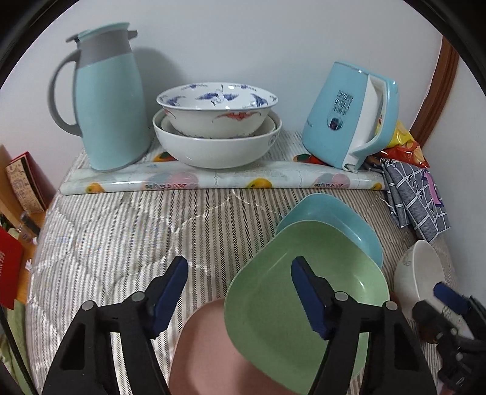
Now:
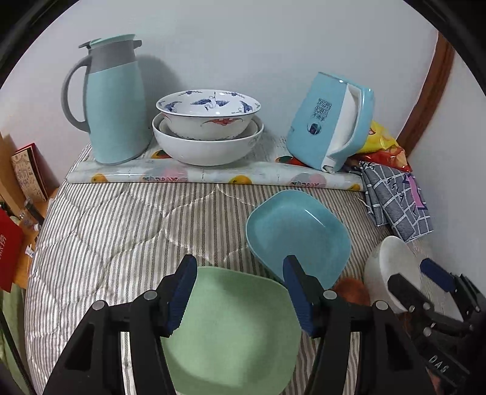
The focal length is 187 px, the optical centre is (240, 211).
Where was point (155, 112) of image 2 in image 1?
[156, 109]
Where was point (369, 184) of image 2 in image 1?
[391, 183]
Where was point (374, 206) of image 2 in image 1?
[397, 206]
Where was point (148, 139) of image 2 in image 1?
[149, 141]
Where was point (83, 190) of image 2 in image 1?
[79, 202]
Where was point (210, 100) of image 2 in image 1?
[217, 94]
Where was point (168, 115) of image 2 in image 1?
[172, 110]
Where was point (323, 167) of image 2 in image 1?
[345, 166]
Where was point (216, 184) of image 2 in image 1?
[231, 189]
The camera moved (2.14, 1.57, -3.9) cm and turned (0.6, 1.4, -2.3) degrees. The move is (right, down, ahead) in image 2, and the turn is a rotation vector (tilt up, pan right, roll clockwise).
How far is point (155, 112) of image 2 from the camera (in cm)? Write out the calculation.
In image 1: (156, 109)
Lens distortion: too large to triangulate
Depth ≈ 35.4 cm
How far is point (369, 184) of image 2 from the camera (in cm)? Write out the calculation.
In image 1: (391, 183)
Lens distortion: too large to triangulate
Depth ≈ 31.6 cm
